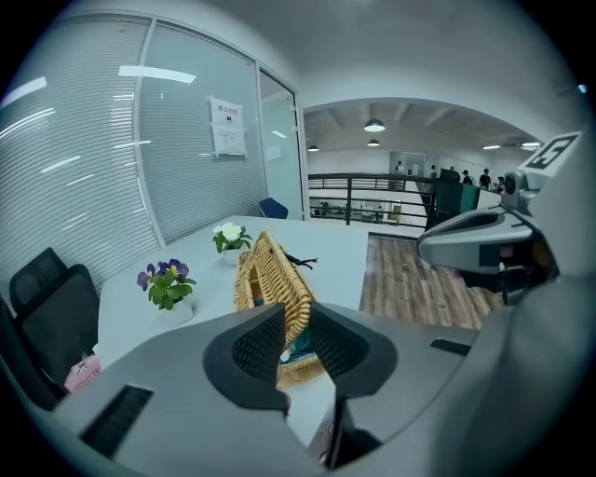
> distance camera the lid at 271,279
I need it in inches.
Approx. 5.3in
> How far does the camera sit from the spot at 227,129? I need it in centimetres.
Approx. 89.7cm
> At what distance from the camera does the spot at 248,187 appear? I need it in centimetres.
Approx. 123.2cm
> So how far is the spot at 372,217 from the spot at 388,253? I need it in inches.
Approx. 43.0in
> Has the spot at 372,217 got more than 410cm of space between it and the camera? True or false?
False
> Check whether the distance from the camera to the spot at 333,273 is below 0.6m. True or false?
True
